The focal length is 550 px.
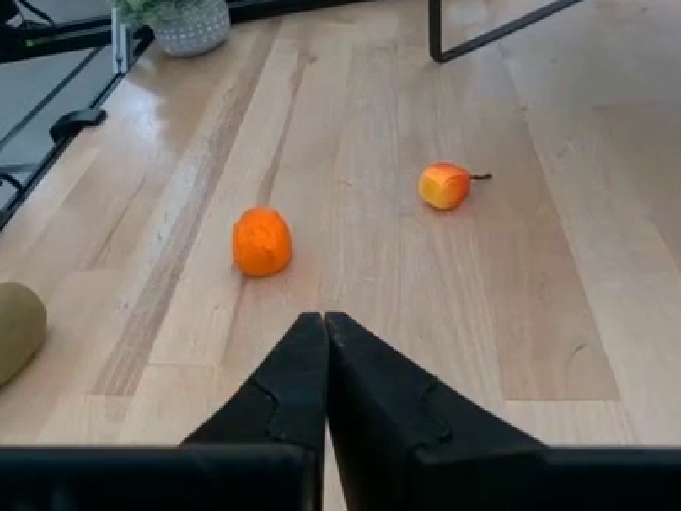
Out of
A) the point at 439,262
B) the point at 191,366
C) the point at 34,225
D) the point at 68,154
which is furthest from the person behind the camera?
the point at 68,154

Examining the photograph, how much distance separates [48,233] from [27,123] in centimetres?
270.4

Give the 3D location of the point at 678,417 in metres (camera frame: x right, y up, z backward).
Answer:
(0.138, -0.067, -0.246)

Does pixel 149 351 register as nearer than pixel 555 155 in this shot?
Yes

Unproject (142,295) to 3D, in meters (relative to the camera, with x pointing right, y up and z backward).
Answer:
(-0.129, -0.026, -0.341)

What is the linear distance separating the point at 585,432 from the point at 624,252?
0.382ft

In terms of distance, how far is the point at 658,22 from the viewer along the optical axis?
0.510 m

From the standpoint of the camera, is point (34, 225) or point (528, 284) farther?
point (34, 225)

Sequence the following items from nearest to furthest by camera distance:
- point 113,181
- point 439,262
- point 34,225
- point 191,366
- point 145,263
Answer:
1. point 191,366
2. point 439,262
3. point 145,263
4. point 34,225
5. point 113,181

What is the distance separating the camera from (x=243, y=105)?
52.0 centimetres

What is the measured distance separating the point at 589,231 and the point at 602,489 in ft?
1.053

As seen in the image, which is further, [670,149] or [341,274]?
[670,149]

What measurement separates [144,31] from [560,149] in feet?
1.807

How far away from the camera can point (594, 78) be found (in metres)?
0.458

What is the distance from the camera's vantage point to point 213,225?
15.18 inches

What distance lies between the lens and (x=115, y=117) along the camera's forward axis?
54.8 cm

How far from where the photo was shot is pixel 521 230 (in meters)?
0.341

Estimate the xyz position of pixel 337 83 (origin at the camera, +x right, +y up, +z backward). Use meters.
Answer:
(-0.004, 0.165, -0.521)

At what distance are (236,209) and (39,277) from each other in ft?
0.497

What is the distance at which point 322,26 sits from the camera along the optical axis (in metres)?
0.639

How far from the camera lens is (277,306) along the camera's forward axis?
0.320 meters

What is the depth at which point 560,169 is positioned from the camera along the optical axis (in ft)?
1.239

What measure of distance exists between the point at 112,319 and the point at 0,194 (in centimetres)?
20.9
